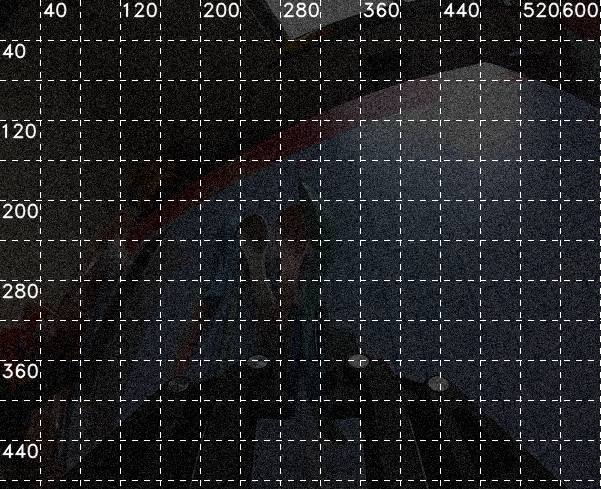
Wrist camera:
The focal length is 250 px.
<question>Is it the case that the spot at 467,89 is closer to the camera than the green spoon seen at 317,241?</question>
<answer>No.</answer>
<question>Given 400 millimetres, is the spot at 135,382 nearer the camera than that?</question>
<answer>Yes.</answer>
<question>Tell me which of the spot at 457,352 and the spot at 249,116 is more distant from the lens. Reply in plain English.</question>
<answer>The spot at 249,116, I'd say.</answer>
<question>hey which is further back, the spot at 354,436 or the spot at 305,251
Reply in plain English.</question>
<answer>The spot at 305,251 is the more distant one.</answer>
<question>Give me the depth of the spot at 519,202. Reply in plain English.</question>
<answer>It's 133 millimetres away.</answer>
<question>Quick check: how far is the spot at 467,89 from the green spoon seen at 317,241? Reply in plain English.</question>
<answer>Straight line: 420 millimetres.</answer>
